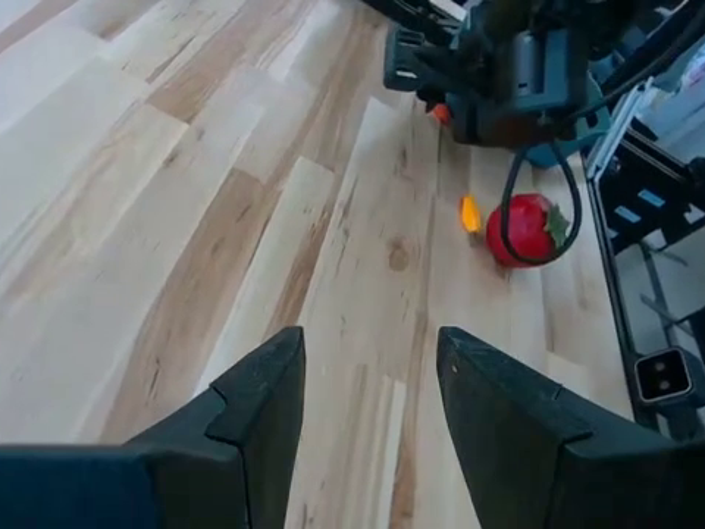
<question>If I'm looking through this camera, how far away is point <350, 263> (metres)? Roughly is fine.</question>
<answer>Somewhere near 0.37 metres.</answer>
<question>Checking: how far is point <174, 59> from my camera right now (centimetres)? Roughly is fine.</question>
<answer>Maybe 41 centimetres.</answer>
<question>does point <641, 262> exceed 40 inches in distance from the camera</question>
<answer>yes</answer>
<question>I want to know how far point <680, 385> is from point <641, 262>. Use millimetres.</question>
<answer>roughly 2329 millimetres</answer>
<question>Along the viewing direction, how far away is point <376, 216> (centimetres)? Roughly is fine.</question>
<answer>Depth: 41 centimetres.</answer>
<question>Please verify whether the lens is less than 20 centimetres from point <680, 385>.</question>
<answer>no</answer>
